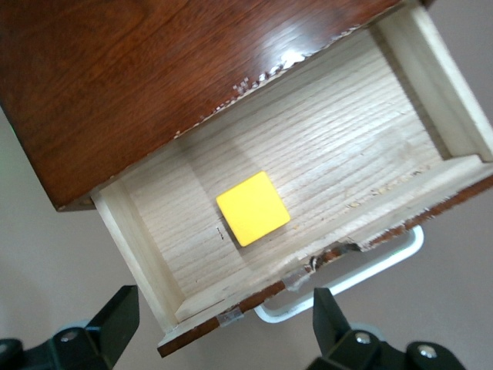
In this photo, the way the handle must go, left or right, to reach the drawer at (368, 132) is right.
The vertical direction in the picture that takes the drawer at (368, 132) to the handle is down.
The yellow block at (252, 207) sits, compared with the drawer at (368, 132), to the left in the photo.
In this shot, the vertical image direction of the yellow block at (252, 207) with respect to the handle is up.
